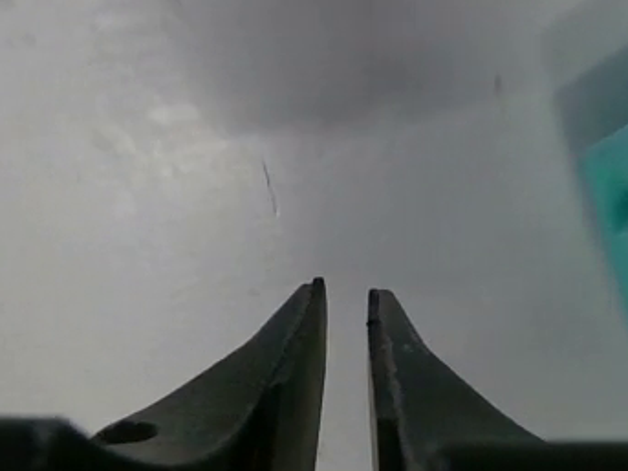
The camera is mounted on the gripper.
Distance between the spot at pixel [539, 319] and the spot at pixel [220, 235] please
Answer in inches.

~4in

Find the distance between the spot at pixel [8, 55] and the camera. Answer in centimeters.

~17cm

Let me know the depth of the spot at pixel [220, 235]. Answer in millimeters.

~202mm

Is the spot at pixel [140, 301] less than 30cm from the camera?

yes

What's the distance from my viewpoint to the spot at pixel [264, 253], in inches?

~8in

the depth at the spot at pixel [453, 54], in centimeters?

~18cm

